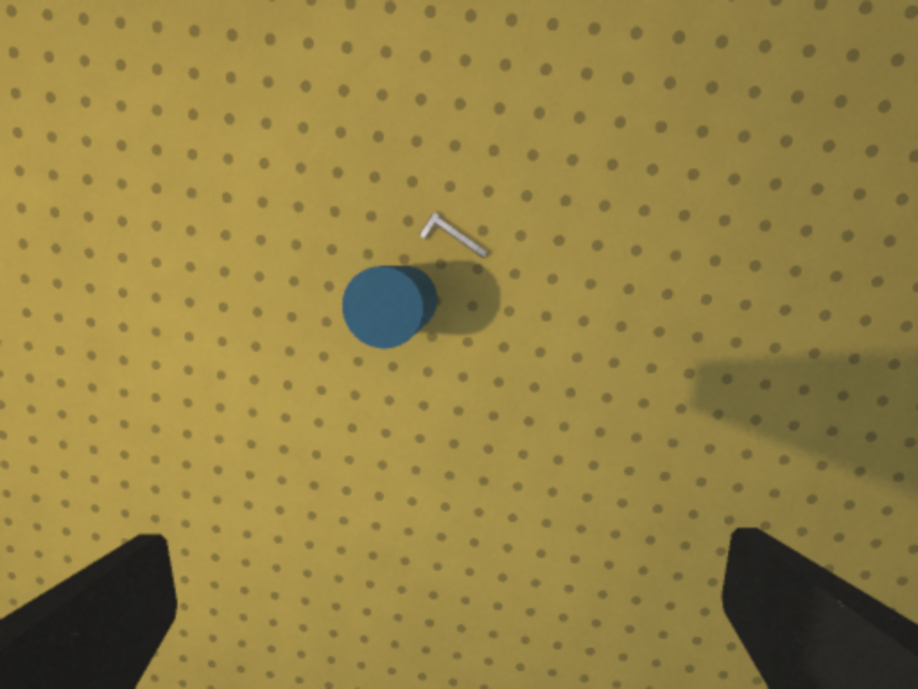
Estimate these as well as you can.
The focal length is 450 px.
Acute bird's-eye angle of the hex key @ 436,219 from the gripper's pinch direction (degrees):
35
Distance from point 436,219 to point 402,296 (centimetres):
6.1
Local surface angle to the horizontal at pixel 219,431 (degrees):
0
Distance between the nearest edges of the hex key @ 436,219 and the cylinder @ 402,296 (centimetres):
1.6
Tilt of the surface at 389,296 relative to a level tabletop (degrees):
0
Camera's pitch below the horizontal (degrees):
79
